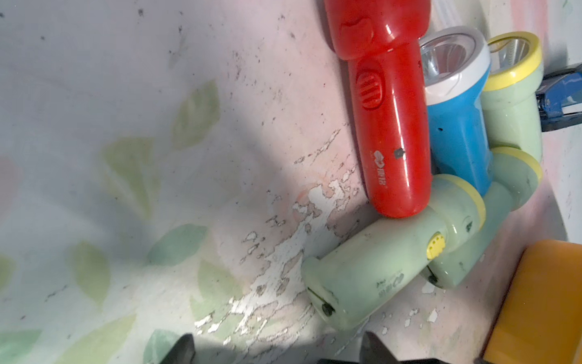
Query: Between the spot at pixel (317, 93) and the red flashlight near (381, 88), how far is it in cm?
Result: 3.3 cm
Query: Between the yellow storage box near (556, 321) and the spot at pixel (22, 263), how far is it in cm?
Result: 44.5 cm
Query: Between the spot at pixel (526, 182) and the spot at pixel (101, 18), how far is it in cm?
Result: 28.2 cm
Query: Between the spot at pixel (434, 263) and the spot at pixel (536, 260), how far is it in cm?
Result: 24.5 cm
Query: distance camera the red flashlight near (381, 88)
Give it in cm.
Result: 13.2 cm
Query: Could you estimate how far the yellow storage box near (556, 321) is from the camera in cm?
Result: 30.6 cm
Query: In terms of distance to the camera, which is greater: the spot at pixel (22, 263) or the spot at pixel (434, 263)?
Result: The spot at pixel (434, 263)
